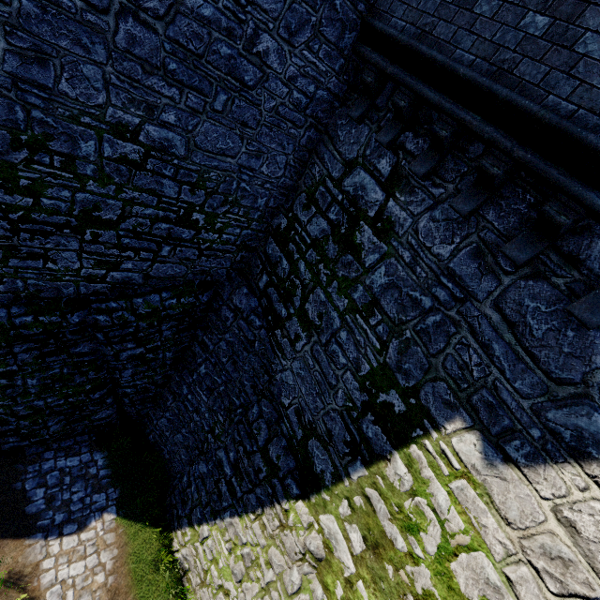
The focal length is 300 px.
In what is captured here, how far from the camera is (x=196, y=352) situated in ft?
31.0

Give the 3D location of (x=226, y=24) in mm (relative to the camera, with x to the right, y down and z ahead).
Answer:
(-1121, -4192, 4570)

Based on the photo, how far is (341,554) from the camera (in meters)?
5.99

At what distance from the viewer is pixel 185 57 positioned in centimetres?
466

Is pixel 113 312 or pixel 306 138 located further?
pixel 113 312

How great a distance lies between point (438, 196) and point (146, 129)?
5019 millimetres

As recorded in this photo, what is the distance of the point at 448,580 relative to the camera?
176 inches

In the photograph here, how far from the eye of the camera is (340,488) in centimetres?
605

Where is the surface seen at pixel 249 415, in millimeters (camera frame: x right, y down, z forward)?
(-1341, 3097, 8023)

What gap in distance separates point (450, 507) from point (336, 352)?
121 inches

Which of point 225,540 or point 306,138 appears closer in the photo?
point 306,138

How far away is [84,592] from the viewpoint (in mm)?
7762

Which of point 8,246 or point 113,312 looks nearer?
point 8,246

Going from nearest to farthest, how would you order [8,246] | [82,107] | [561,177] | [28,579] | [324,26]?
[561,177]
[82,107]
[324,26]
[8,246]
[28,579]

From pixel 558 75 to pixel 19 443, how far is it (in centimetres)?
1392

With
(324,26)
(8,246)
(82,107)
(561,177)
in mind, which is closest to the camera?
(561,177)

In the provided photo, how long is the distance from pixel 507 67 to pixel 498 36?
1.55 ft

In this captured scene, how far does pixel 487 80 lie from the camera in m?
3.76

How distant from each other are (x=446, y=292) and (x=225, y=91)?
5.05m

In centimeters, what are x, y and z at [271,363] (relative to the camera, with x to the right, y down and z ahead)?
(-75, 166, 789)

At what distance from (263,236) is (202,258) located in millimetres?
1737

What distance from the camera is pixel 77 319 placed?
726 centimetres

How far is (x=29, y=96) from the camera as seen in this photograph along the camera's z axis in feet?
13.9
